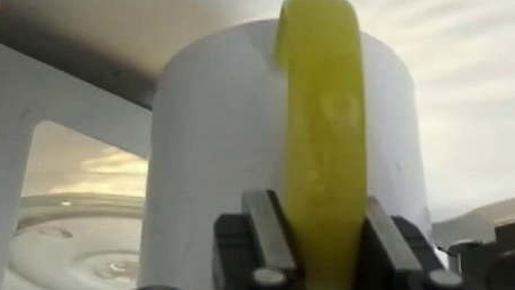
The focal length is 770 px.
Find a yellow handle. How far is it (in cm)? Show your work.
Position in the image: (319, 32)
Edge pixels: (285, 159), (365, 155)
Span in the image = sqrt((365 - 285)**2 + (159 - 155)**2) = 80 px
Real span ~ 1.6 cm
Depth = focal length * real span / span in the image = 770 * 1.6 / 80 = 15.4 cm
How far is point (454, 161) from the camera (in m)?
0.43
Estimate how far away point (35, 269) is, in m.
0.51
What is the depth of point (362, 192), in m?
0.16
